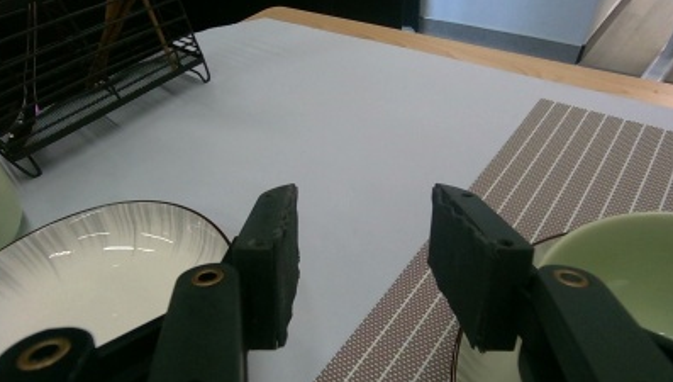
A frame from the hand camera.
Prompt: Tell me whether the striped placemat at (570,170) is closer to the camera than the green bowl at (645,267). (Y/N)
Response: N

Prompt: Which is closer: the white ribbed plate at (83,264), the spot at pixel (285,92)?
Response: The white ribbed plate at (83,264) is the nearer one.

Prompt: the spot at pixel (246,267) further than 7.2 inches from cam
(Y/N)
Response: N

